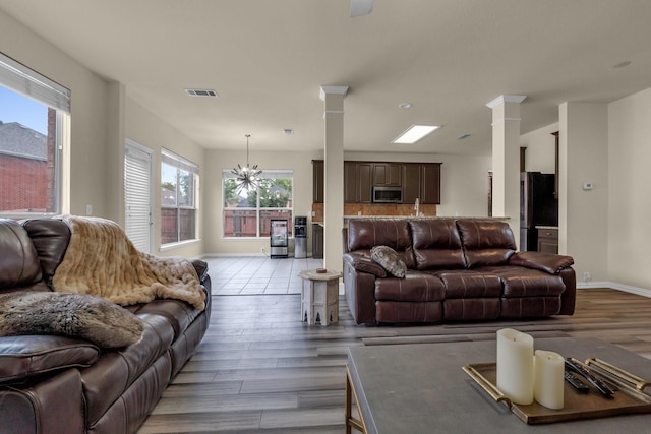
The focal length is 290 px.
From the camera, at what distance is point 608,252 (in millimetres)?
4340

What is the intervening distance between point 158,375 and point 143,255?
1093mm

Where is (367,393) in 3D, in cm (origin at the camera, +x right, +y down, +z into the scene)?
(15, 61, 100)

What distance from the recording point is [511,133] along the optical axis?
13.7 ft

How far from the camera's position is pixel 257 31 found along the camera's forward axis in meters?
2.68

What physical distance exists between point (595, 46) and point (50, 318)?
468cm

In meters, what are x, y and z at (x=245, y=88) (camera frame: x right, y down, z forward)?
(-1.08, -1.73, 3.91)

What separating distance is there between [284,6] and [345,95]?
179cm

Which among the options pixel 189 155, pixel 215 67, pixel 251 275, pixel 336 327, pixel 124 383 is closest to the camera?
pixel 124 383

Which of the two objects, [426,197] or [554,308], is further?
[426,197]

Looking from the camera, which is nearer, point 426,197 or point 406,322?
point 406,322

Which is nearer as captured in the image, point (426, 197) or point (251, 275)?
point (251, 275)

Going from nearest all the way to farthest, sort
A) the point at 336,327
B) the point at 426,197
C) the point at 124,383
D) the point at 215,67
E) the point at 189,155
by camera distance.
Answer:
the point at 124,383 < the point at 336,327 < the point at 215,67 < the point at 189,155 < the point at 426,197

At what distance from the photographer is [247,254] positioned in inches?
295

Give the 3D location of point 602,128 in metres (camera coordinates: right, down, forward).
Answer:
(4.20, -1.34, 4.38)

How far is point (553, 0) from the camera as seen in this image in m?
2.30

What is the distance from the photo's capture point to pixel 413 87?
3.90m

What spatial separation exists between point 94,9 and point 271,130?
3514 millimetres

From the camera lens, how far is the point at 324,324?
2.83 m

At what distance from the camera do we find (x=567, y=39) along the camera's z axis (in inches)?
110

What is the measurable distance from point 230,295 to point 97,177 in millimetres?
2195

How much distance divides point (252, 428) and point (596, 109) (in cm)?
598

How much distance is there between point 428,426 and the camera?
84cm
